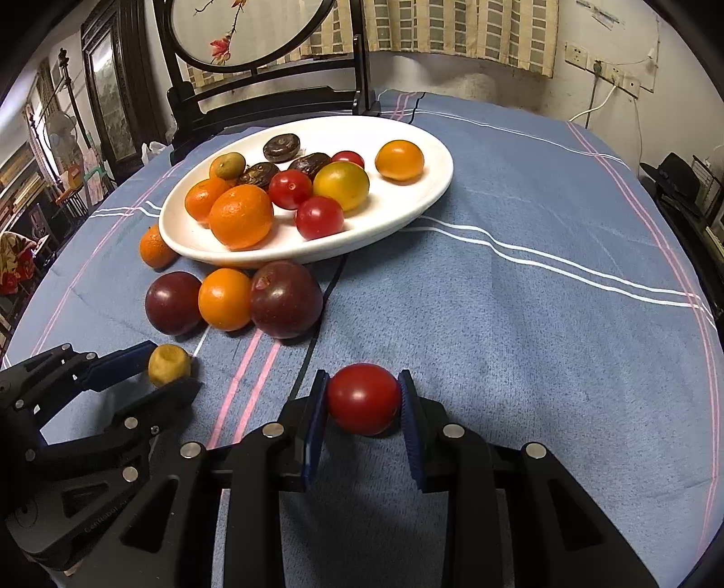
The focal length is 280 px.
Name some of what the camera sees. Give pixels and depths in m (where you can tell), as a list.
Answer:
- white oval plate [430, 180]
- small yellow-brown fruit [168, 364]: 0.120 m
- red tomato [363, 398]: 0.101 m

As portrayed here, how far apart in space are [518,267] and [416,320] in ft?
0.28

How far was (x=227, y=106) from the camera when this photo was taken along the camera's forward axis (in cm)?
34.3

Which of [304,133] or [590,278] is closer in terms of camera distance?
[590,278]

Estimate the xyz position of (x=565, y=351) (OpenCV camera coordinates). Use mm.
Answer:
(113, 25, 125)

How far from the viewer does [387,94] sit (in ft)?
1.43

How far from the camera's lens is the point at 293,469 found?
0.07m

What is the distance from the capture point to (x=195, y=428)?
119 mm

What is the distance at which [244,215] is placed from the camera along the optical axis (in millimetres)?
157

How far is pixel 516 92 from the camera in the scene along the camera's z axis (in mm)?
653

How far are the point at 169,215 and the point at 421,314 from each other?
21.6 cm

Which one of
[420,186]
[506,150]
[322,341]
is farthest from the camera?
[506,150]

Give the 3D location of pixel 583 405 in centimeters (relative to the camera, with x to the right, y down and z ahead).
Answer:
(11.5, 5.1, 10.6)

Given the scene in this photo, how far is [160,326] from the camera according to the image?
13.2 centimetres

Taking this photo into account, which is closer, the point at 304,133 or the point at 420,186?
the point at 420,186

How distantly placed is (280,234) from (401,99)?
16.68 inches

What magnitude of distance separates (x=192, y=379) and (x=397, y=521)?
4.87 inches

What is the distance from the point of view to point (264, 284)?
0.12 metres
